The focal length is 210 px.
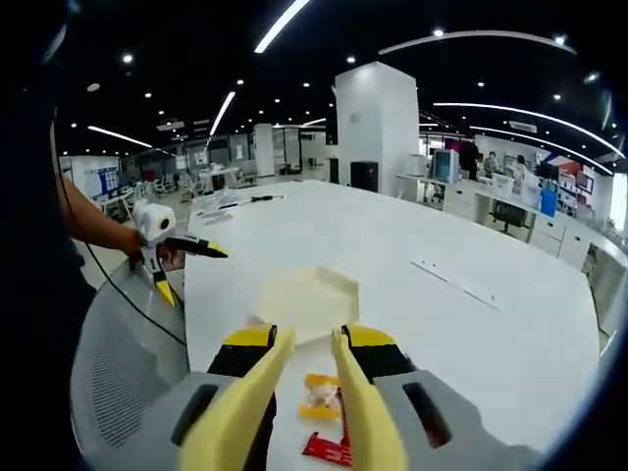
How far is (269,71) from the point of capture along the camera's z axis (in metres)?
2.86

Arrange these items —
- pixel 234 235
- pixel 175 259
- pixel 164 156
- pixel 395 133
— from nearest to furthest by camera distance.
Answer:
1. pixel 175 259
2. pixel 234 235
3. pixel 395 133
4. pixel 164 156

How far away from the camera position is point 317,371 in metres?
0.26

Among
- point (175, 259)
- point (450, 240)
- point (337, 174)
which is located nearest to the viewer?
point (175, 259)

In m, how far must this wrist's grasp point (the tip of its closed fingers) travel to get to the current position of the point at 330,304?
0.28

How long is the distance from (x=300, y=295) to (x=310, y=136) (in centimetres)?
592.1

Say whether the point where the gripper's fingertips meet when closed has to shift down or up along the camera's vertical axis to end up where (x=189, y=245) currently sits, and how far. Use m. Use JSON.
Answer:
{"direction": "up", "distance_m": 0.036}

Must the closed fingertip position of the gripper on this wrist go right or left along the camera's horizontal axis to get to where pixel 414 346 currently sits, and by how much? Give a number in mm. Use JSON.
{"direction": "right", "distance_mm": 163}

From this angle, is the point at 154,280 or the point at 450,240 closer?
the point at 154,280

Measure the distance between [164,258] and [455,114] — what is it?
703.2 cm

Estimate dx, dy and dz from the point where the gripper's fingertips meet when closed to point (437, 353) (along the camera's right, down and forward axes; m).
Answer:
(0.199, 0.141, 0.131)

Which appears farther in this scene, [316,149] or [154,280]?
[316,149]

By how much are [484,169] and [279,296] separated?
19.714 ft

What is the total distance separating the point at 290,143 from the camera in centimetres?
580.8

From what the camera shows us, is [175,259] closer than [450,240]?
Yes

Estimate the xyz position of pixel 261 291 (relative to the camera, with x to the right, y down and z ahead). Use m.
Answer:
(-0.101, 0.113, 0.403)

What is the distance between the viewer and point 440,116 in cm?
465.9

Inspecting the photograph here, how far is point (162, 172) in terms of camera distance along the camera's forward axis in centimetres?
536.9

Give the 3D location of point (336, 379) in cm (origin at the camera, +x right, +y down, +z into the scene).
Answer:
(3.4, 19.7, 23.5)

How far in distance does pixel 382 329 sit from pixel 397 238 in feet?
1.38

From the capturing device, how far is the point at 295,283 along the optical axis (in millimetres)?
465

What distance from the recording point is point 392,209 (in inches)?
40.21

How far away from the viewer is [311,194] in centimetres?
138.7

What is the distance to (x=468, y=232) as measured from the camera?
709 millimetres

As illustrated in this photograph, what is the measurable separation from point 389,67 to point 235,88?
3118mm

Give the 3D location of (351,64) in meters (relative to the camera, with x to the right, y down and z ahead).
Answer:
(0.665, -2.834, 2.493)

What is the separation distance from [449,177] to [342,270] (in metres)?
2.21
